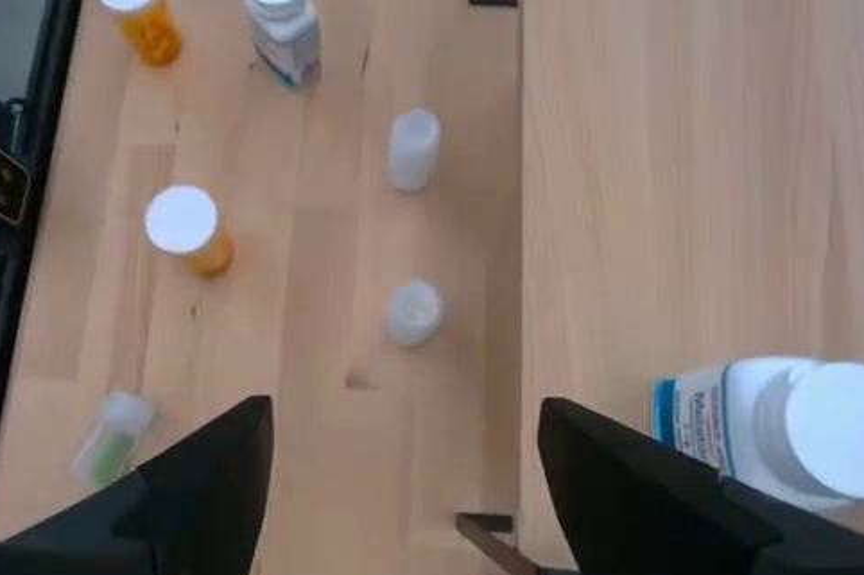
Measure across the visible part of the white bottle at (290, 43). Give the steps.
True size ≈ 4.6 cm
Opposite edges: (255, 43), (319, 43)
Size in pixels = 319 - 255 = 64 px
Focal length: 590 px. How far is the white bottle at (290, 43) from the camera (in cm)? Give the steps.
Distance from the camera = focal length * true size / size in pixels = 590 * 4.6 / 64 = 42.4 cm
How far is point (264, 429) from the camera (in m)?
0.10
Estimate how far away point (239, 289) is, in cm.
41.6
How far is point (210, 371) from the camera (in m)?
0.41
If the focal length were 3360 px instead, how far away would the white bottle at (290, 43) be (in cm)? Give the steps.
Distance from the camera = focal length * true size / size in pixels = 3360 * 4.6 / 64 = 241.5 cm
